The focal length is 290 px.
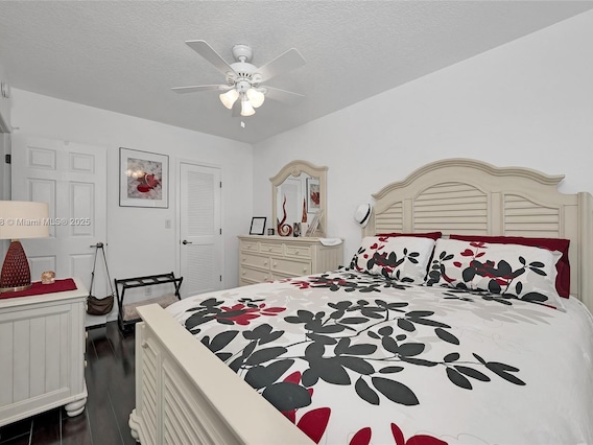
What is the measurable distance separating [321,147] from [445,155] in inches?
61.7

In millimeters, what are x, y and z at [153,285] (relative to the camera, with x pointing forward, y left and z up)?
(3828, 1920, -850)

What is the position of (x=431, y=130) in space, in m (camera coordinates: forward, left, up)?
(2.67, -1.24, 0.85)

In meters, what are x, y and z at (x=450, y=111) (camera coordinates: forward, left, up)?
(2.55, -1.35, 0.97)

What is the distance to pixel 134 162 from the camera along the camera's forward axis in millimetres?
3668

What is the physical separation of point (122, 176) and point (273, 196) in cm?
203

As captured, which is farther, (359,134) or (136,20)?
(359,134)

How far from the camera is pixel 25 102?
296 cm

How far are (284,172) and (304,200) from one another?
0.61 meters

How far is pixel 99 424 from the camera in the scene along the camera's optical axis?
1.70m

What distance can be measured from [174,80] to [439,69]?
2.44m

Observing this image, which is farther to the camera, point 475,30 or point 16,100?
point 16,100

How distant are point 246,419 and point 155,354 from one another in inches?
34.5

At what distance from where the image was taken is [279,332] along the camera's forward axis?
3.58ft

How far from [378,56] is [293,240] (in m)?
1.99

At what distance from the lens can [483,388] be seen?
750mm

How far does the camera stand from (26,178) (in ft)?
9.46

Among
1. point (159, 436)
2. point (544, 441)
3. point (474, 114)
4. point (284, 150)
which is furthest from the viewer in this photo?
point (284, 150)

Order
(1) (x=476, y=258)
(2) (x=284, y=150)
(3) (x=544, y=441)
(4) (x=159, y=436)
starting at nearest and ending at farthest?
1. (3) (x=544, y=441)
2. (4) (x=159, y=436)
3. (1) (x=476, y=258)
4. (2) (x=284, y=150)

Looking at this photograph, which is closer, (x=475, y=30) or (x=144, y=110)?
(x=475, y=30)

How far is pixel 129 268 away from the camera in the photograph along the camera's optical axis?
11.9ft

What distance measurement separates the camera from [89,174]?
3238mm

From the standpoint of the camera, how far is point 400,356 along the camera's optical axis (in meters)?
0.90
